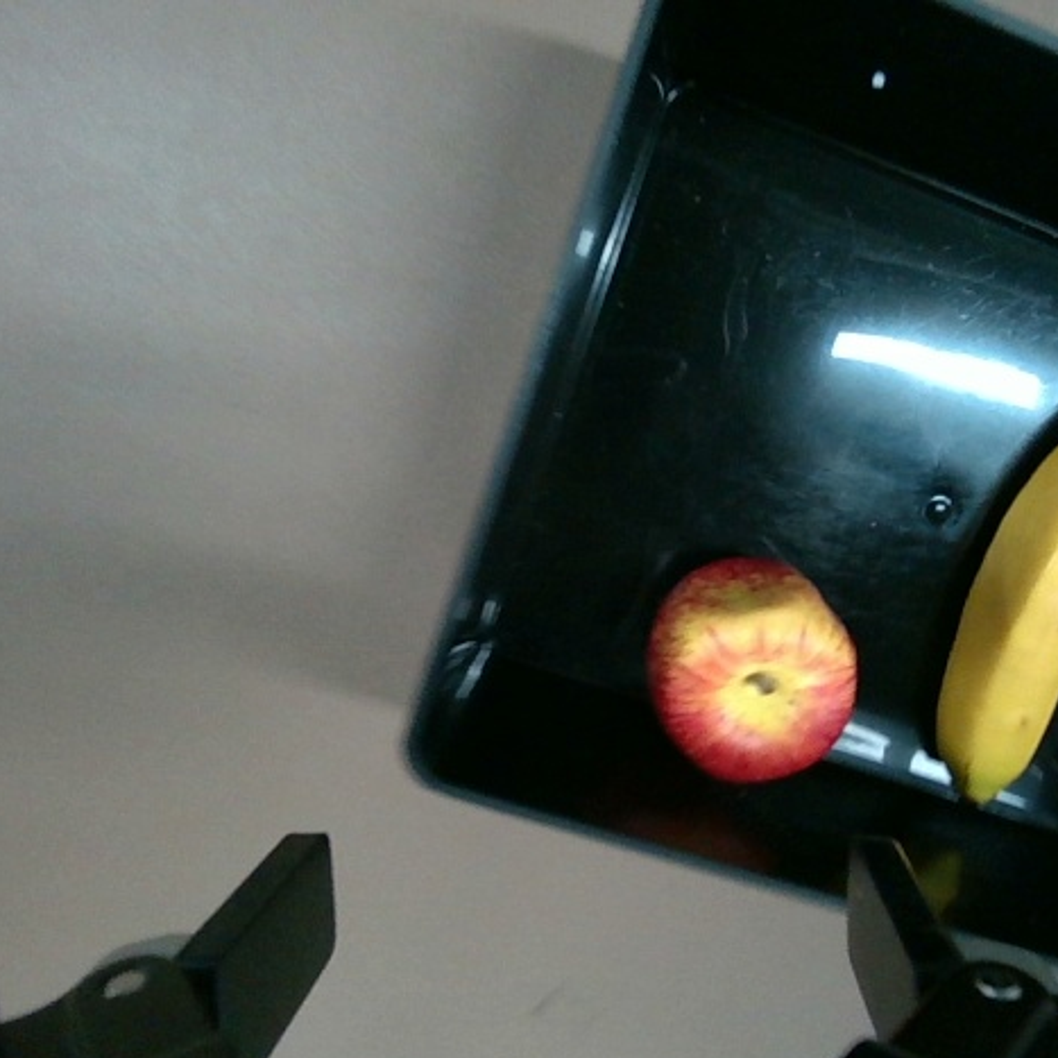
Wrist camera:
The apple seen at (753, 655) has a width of 2.5 inches.
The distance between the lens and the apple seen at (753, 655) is 10.6 inches.
